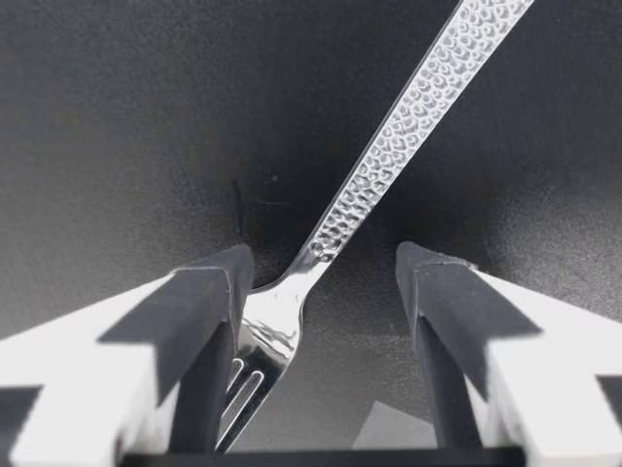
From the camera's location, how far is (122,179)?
0.555 ft

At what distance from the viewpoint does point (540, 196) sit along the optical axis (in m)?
0.164

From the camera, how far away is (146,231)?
0.173 meters

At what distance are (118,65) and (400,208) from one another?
3.26 inches

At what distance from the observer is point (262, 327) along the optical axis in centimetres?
17.9

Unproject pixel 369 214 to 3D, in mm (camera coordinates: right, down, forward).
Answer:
(11, -4, 168)

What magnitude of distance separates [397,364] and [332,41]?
0.092m

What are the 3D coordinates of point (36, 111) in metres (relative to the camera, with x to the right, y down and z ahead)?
(-0.078, -0.032, 0.165)

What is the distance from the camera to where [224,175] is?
0.549 ft

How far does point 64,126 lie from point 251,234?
0.188 feet

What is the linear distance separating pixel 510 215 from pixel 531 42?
0.045m

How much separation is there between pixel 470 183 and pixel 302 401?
82 mm

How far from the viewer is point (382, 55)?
0.511 ft

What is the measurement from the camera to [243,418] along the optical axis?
186mm

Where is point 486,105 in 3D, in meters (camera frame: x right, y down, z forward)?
(0.040, -0.032, 0.158)

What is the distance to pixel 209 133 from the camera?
0.539 feet

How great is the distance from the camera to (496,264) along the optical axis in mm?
171
